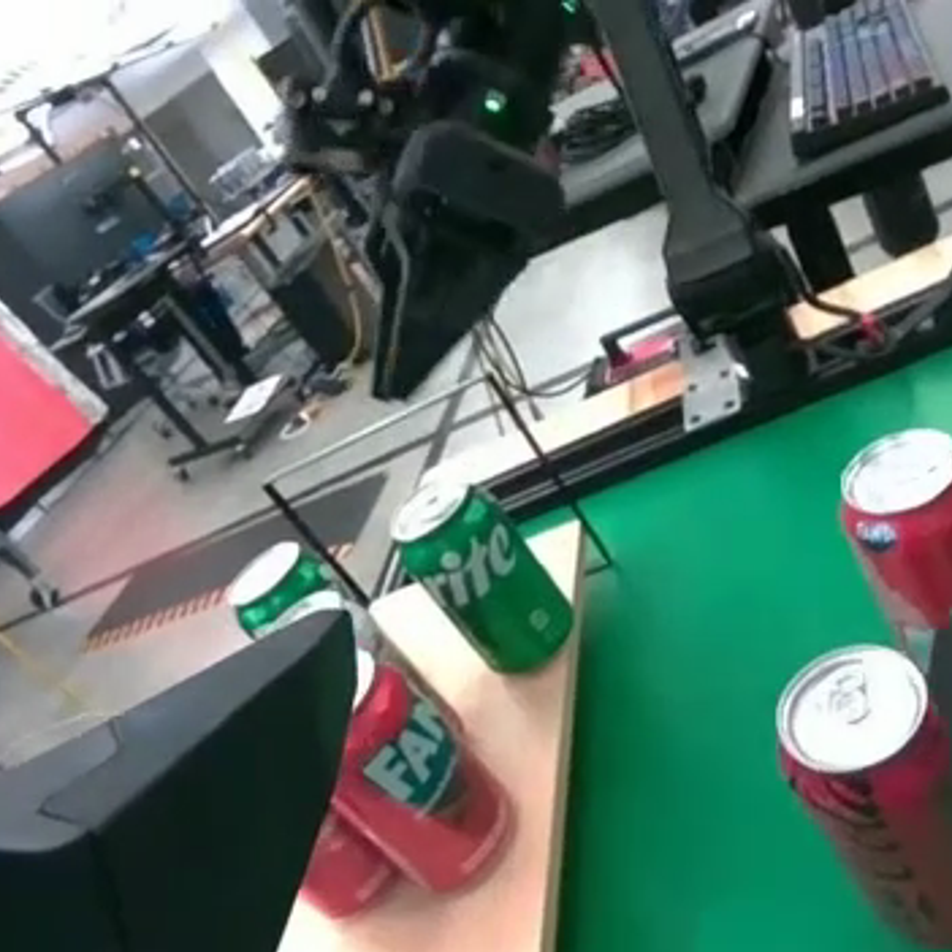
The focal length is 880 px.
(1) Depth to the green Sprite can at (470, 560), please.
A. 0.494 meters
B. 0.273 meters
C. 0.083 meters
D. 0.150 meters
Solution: A
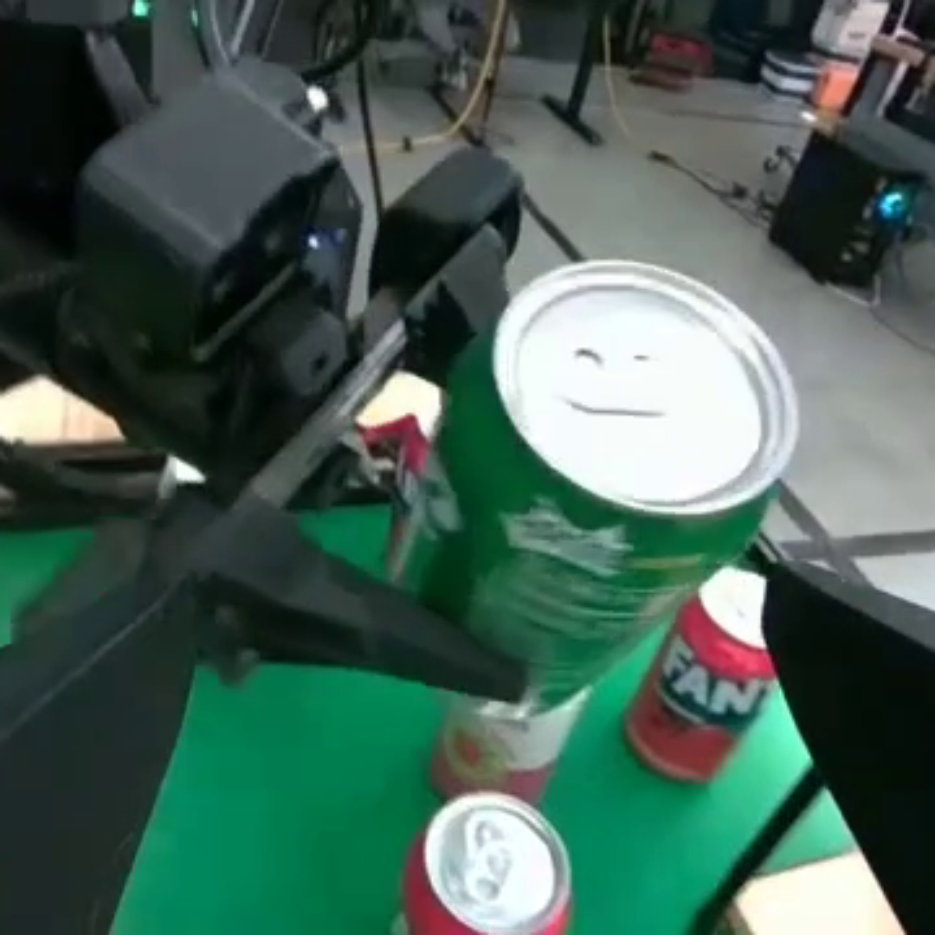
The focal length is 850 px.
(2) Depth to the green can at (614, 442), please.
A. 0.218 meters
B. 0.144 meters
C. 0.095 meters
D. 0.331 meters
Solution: B
